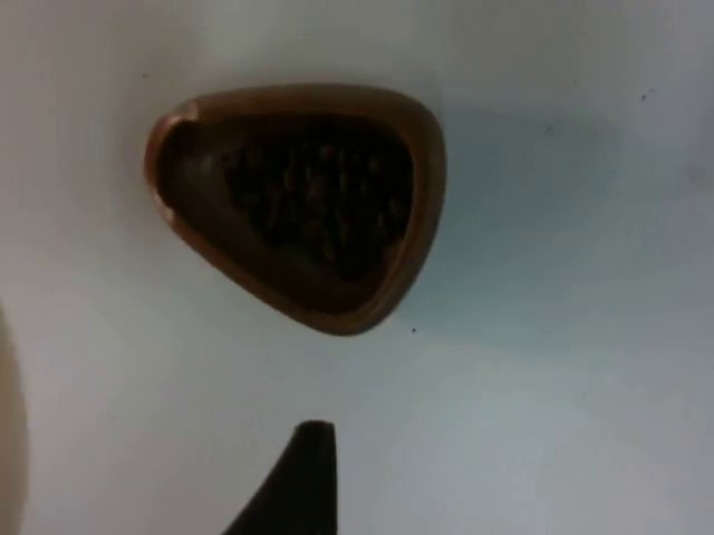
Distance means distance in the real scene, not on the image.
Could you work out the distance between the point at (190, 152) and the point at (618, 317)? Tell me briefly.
It comes to 147 mm.
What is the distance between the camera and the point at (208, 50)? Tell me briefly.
225 mm from the camera.
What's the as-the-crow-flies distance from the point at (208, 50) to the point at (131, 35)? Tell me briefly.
Best guess: 27 mm.
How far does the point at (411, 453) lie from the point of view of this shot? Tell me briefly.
It's about 237 mm away.
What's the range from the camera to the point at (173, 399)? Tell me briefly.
The depth is 249 mm.
